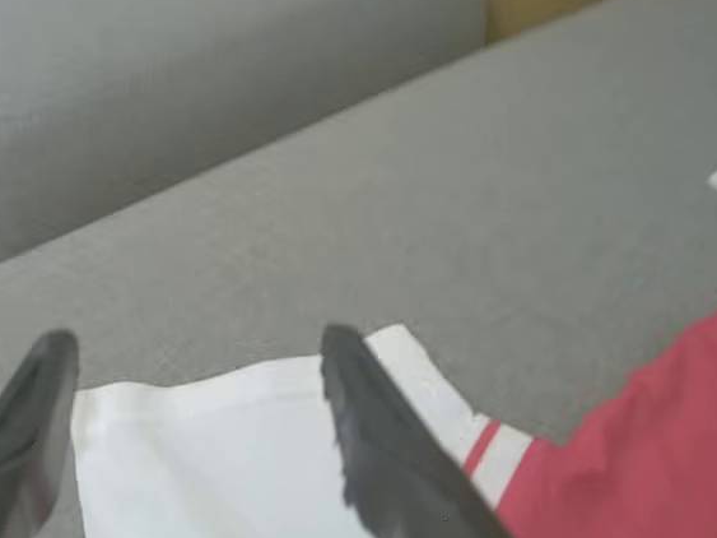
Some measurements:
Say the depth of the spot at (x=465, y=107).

Approx. 0.38 meters.

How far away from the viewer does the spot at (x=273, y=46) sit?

Approx. 0.51 meters.

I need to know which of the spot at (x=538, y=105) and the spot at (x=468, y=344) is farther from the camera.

The spot at (x=538, y=105).

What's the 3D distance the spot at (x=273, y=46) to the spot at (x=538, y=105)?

Approx. 0.22 meters.

